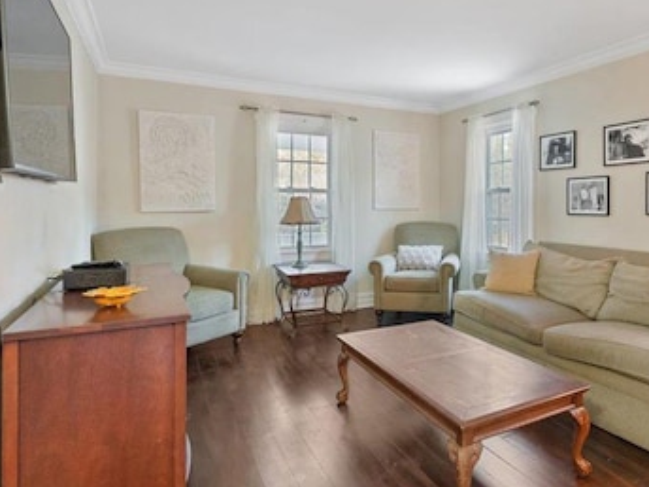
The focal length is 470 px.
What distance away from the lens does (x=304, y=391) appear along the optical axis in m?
3.30

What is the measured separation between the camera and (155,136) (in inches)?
183

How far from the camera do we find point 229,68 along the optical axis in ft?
14.7

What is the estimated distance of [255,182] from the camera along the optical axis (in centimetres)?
495

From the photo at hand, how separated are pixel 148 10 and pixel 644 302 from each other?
362 cm

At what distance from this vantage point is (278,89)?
16.2 feet

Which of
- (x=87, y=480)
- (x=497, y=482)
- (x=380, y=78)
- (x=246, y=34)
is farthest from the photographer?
(x=380, y=78)

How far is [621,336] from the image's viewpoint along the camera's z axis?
233cm

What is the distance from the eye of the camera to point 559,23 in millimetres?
2818

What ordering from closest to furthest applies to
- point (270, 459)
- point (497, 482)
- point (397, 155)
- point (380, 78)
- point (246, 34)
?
point (497, 482) < point (270, 459) < point (246, 34) < point (380, 78) < point (397, 155)

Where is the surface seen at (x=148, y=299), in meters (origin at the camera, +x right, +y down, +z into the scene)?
(-0.64, 0.20, 2.04)

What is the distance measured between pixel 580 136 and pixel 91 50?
3908 millimetres

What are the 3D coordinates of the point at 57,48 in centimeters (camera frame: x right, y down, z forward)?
(-107, -83, 219)

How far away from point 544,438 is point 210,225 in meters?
3.55

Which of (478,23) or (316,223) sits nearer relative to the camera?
(478,23)

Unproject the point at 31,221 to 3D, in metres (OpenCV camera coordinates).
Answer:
(-1.11, -0.11, 2.18)

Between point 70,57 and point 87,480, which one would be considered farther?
point 70,57

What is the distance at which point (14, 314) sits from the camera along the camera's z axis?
6.39ft

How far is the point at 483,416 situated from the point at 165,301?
4.26ft

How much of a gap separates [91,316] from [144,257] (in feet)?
8.98

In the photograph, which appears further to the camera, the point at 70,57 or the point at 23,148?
the point at 70,57

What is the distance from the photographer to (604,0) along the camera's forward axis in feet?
7.96

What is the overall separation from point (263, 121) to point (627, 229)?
138 inches
